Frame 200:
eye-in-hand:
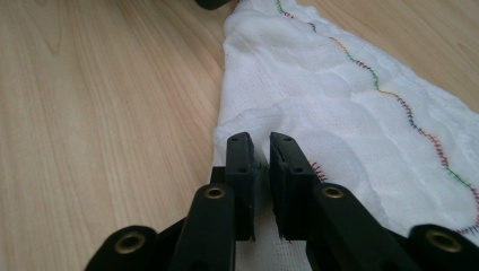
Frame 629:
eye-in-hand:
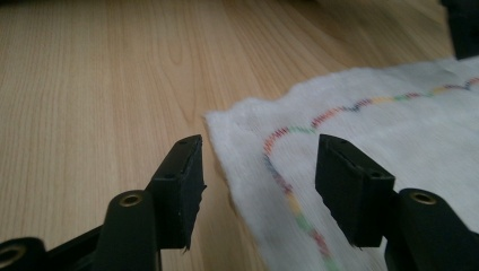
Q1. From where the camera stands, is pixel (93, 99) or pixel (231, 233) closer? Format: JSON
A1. {"answer": "pixel (231, 233)"}

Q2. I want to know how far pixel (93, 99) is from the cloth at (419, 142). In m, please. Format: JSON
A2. {"answer_m": 0.200}

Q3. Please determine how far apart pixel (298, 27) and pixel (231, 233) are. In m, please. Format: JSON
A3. {"answer_m": 0.163}

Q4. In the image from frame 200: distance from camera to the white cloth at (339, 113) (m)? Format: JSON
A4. {"answer_m": 0.139}

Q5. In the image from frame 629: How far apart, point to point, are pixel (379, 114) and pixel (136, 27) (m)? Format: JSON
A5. {"answer_m": 0.182}

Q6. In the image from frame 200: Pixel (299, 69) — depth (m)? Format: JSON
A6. {"answer_m": 0.160}

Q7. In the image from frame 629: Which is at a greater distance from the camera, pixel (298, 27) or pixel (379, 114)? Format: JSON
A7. {"answer": "pixel (298, 27)"}

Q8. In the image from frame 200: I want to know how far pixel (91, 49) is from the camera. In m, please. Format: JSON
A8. {"answer_m": 0.163}

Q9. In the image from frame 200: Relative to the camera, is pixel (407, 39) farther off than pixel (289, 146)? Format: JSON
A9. {"answer": true}

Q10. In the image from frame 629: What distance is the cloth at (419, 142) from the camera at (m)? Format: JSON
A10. {"answer_m": 0.150}

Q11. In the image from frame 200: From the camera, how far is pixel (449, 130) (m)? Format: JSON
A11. {"answer_m": 0.150}

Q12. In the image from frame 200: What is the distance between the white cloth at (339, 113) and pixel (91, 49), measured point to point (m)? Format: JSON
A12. {"answer_m": 0.164}

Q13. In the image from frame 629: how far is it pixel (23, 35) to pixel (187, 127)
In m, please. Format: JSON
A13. {"answer_m": 0.138}

